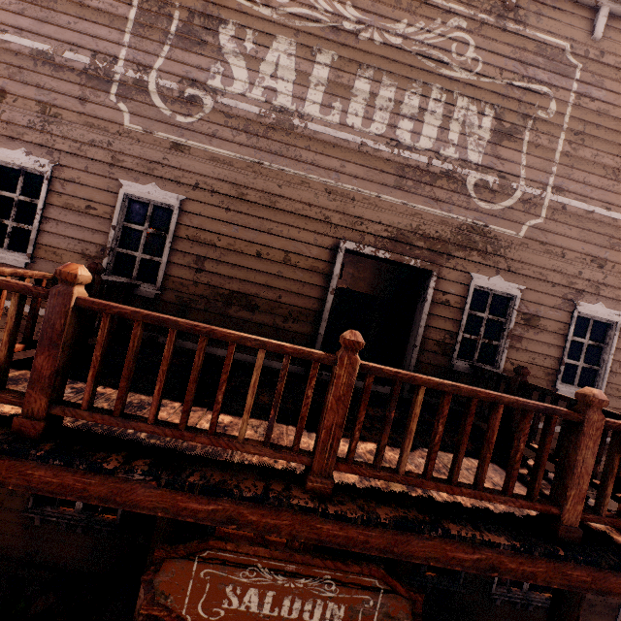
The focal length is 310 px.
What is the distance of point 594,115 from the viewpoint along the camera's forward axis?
18.2 feet

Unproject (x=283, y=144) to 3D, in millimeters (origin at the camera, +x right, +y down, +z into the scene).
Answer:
(-442, -2757, 5145)

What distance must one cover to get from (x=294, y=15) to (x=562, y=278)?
21.1 feet

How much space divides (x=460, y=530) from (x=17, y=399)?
300 centimetres

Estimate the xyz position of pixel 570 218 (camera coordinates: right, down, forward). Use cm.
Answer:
(464, -164, 555)

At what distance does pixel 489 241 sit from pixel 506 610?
6.72 m

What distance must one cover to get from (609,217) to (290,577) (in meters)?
7.44

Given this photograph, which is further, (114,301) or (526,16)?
(526,16)

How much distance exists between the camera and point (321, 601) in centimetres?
202

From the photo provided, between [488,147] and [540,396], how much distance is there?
13.8ft

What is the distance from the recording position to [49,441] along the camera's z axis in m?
1.95

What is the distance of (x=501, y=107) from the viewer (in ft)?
17.7

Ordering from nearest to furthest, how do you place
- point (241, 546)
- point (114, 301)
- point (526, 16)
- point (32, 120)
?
point (241, 546)
point (114, 301)
point (32, 120)
point (526, 16)

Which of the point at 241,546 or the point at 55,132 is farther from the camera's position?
the point at 55,132

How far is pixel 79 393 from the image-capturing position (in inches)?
107

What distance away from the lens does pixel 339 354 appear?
2135 millimetres

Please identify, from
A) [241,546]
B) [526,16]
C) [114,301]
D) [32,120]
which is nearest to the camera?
[241,546]

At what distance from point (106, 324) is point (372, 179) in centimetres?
463

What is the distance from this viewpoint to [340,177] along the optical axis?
5223mm

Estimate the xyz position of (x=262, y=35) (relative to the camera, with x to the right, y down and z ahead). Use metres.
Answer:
(-0.78, -4.50, 5.07)

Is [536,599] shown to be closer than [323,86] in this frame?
No

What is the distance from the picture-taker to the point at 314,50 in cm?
515

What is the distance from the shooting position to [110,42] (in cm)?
490
